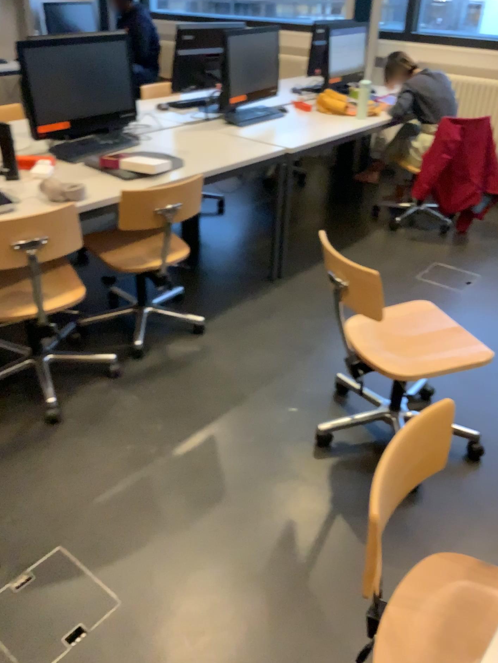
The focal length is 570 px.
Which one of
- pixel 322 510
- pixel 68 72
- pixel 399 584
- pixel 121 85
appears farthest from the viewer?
pixel 121 85

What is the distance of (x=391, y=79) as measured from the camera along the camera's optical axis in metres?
3.69

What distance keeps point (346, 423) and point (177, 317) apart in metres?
1.11

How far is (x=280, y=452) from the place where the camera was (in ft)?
6.69

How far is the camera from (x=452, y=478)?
77.4 inches

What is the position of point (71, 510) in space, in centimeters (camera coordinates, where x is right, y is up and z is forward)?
(-56, -56, 178)

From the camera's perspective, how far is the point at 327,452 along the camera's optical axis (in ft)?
6.64

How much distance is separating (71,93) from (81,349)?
3.73 ft

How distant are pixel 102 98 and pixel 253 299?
1.22 m

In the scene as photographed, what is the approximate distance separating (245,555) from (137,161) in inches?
67.6

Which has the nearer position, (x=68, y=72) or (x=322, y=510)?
(x=322, y=510)

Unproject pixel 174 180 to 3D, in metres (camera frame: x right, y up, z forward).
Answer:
(-0.30, 0.60, 2.26)

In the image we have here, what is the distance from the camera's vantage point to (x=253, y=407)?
2249 mm

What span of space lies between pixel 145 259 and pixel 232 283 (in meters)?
0.76

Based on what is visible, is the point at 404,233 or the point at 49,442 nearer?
the point at 49,442

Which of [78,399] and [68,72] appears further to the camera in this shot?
[68,72]

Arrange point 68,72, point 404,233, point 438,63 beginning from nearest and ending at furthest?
point 68,72 < point 404,233 < point 438,63

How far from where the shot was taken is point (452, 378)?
2.44m

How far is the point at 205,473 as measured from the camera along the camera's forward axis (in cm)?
194

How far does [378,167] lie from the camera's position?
4.34 meters

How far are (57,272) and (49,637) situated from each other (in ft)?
4.26

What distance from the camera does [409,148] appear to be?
3.77 metres

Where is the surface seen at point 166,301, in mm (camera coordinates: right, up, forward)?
(-421, 151, 2899)
